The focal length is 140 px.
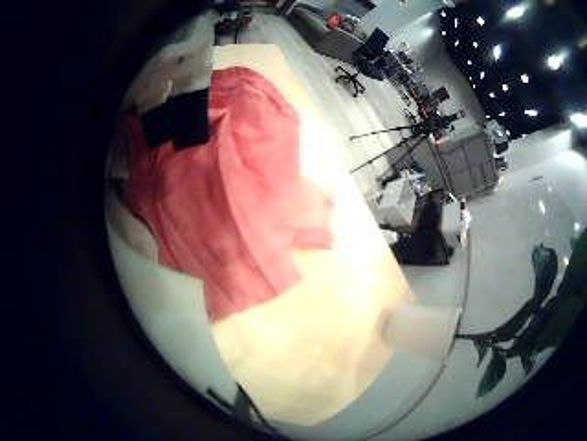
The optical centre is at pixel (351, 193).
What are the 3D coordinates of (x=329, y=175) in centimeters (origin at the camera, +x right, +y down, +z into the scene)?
(-5.8, -4.6, 33.5)

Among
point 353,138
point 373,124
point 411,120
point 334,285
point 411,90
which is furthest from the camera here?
point 411,90

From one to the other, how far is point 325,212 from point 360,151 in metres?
1.588

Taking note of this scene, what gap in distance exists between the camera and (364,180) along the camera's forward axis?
160.9 cm

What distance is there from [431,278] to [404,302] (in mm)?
783

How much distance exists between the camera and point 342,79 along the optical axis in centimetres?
203.2

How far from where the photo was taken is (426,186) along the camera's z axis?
165.2 cm

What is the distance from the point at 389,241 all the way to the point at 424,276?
48.0 cm

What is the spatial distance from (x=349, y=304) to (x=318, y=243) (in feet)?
0.582

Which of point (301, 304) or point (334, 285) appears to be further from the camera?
point (334, 285)

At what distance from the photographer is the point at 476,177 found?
1380 millimetres

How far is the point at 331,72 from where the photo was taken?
6.177ft

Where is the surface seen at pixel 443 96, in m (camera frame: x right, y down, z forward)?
(5.243, -5.662, 5.941)

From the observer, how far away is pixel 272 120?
0.200m

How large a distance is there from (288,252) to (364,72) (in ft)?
8.195

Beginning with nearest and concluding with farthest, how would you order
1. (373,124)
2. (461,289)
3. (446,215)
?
(461,289) → (446,215) → (373,124)

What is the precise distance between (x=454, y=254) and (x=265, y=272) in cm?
137.5

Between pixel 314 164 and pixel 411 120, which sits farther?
pixel 411 120

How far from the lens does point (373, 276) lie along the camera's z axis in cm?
34.5

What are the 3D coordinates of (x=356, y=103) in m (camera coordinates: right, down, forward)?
(0.072, -1.539, 2.085)

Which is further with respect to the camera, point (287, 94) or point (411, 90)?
point (411, 90)

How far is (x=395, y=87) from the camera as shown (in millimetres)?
4463

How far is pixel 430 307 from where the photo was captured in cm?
31.2
